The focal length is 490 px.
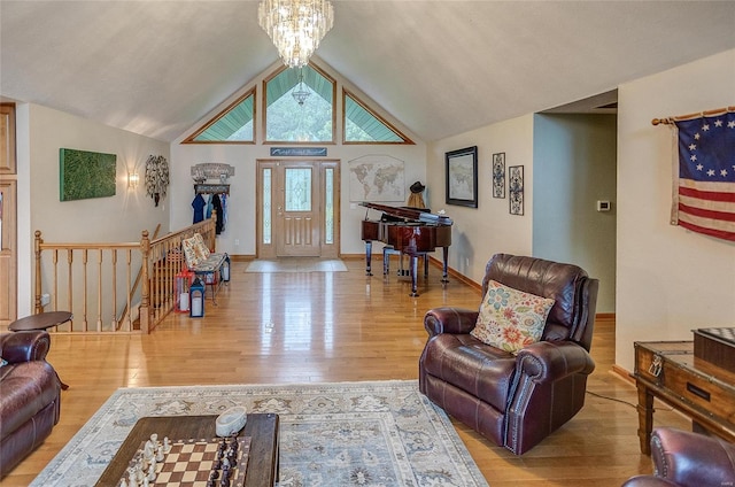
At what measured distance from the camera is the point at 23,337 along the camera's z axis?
290 cm

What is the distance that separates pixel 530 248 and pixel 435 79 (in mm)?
2473

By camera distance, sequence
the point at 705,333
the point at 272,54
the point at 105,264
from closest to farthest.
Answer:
the point at 705,333
the point at 105,264
the point at 272,54

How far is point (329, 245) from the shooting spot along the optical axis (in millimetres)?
10531

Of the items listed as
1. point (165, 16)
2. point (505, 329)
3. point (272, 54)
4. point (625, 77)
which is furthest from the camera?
point (272, 54)

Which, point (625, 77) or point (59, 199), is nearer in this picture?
point (625, 77)

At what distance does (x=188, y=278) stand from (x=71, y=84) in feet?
8.08

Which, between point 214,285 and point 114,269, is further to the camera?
point 214,285

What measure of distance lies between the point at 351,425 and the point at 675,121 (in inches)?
113

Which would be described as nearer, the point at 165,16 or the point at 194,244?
the point at 165,16

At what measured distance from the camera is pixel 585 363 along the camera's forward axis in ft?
9.45

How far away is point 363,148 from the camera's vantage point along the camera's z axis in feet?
34.0

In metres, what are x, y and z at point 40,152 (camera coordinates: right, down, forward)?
(-3.37, -0.94, 5.09)

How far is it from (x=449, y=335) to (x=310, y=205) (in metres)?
7.52

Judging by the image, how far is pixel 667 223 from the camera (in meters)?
3.44

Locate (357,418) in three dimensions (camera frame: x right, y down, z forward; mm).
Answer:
(-62, 1109, 3127)

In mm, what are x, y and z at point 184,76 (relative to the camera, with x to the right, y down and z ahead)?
(-2437, -2223, 6570)

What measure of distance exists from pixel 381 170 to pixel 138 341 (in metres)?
6.72

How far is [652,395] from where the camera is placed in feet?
8.77

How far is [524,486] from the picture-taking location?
2443mm

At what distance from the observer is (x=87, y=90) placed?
5309 mm

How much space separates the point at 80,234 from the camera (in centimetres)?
595

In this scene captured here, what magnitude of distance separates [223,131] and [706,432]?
951 centimetres
